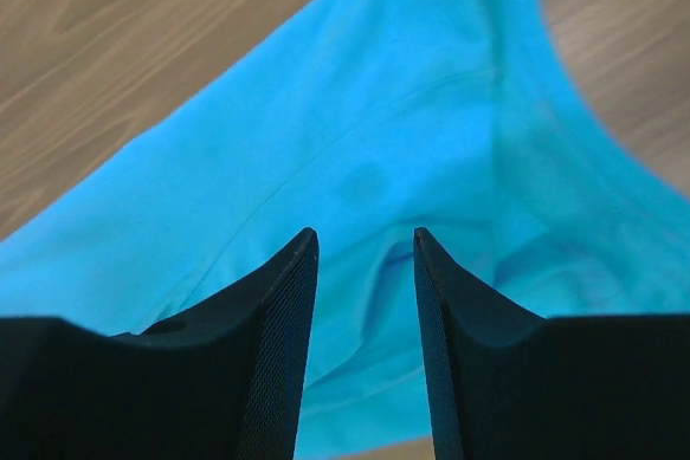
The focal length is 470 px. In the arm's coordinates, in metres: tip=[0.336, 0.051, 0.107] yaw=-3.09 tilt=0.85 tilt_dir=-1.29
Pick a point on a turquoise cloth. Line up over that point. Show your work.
Turquoise cloth: at (414, 102)
Where the gripper would land: (413, 209)
Offset right in the picture ~ 0.002 m
Offset up in the picture ~ 0.052 m
Picture right, in the arm's axes = (cos(yaw), sin(yaw)) = (cos(-3.09), sin(-3.09)) = (-0.999, -0.052)
Picture up, in the arm's axes = (-sin(yaw), cos(yaw)) = (0.052, -0.999)
Move = offset right * picture right + offset up * picture up = 0.002 * (-0.999, -0.052) + 0.052 * (0.052, -0.999) = (0.001, -0.052) m
Target = tip + move = (0.336, 0.051) + (0.001, -0.052) = (0.337, -0.001) m
Distance to move = sqrt(0.001**2 + (-0.052)**2) = 0.052 m
Lined up before the move (within 0.02 m)? 0.052 >= 0.02, so no
